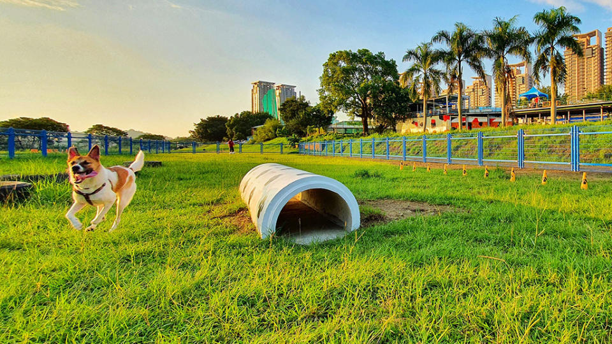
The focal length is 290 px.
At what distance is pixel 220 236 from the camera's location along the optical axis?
2.95 metres

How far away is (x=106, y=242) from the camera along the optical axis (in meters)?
2.62

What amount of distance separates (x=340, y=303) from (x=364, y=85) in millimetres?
36751

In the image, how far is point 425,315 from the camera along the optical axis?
1.60 metres

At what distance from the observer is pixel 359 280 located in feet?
6.55

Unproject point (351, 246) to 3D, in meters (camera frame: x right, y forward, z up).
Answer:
(0.41, 2.61, -0.67)

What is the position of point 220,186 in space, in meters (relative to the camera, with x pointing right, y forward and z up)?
(-1.75, 5.93, -0.31)

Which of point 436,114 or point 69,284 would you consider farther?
point 436,114

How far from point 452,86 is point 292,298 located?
30.8 metres

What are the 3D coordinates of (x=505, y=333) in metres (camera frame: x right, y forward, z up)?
(0.99, 1.45, -0.80)

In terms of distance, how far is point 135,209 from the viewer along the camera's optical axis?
3.81 m

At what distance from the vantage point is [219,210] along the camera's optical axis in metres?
4.05

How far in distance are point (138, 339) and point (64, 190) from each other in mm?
3339

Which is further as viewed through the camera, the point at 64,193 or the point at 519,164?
the point at 519,164

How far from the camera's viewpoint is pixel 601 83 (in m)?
57.0

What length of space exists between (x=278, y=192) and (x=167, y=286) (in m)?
1.18

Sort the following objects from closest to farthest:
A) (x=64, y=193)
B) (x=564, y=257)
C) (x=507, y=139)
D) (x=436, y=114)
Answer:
1. (x=564, y=257)
2. (x=64, y=193)
3. (x=507, y=139)
4. (x=436, y=114)

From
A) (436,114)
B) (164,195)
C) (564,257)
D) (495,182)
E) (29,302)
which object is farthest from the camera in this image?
(436,114)

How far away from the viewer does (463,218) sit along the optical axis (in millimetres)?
3609

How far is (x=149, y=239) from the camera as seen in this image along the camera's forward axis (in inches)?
109

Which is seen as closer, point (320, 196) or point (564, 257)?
point (564, 257)

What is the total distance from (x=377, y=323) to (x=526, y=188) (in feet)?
17.7

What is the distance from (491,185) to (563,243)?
371cm
